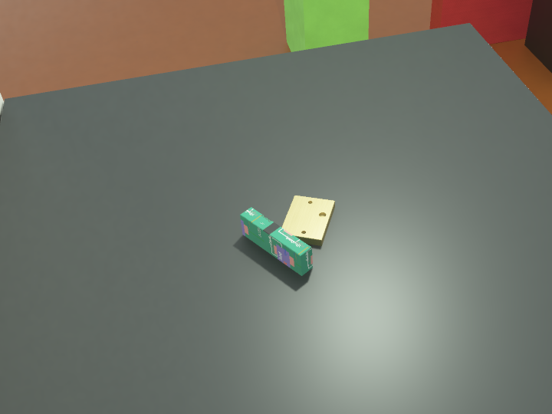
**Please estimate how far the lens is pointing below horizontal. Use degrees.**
42

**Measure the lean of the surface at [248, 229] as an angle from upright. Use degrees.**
0

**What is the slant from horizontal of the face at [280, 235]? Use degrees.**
1

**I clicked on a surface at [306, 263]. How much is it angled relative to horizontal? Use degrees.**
90

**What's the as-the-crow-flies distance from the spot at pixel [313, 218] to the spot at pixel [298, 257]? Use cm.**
10.8

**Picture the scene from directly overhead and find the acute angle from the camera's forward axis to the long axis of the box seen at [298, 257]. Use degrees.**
40

